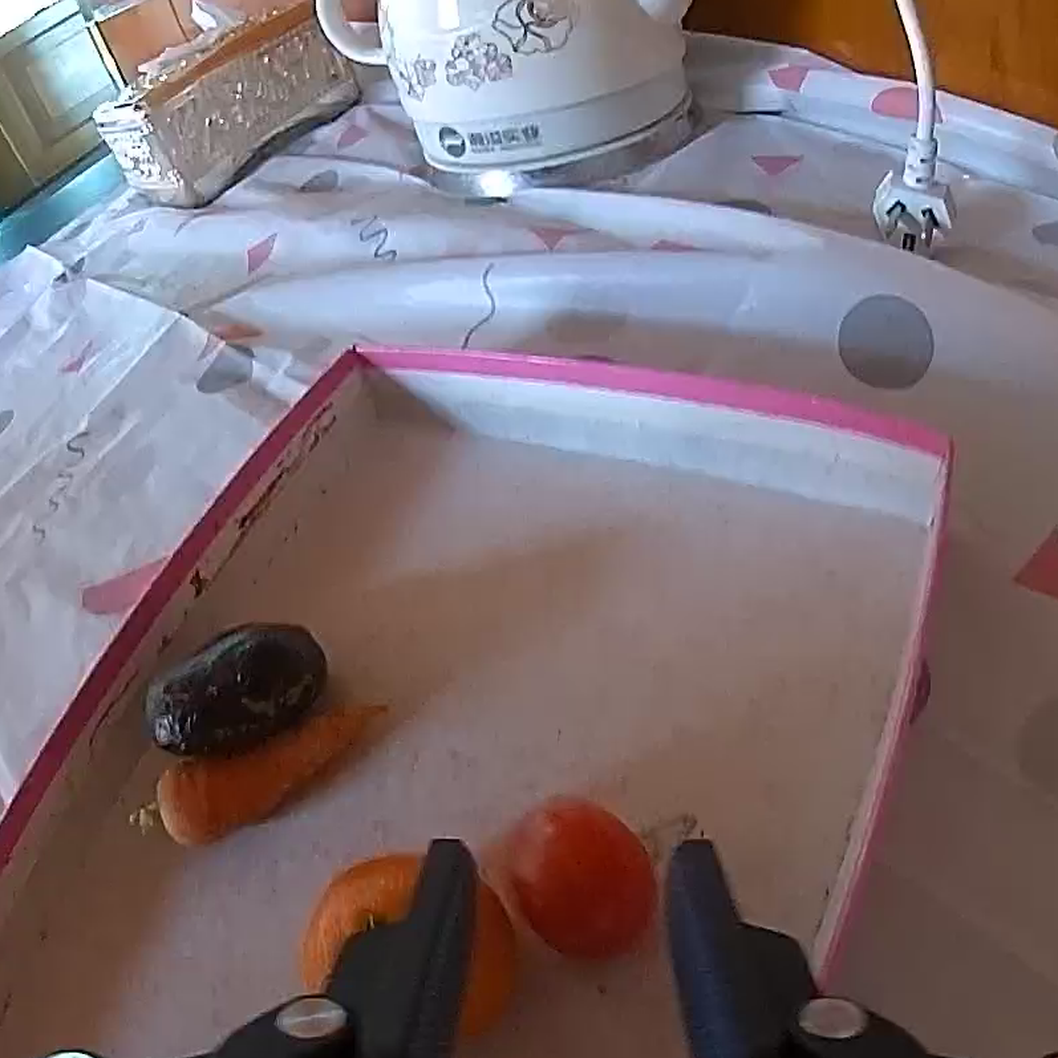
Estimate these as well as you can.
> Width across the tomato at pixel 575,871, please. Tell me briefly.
Around 0.032 m, I'd say.
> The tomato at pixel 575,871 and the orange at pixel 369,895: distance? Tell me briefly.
roughly 0.038 m
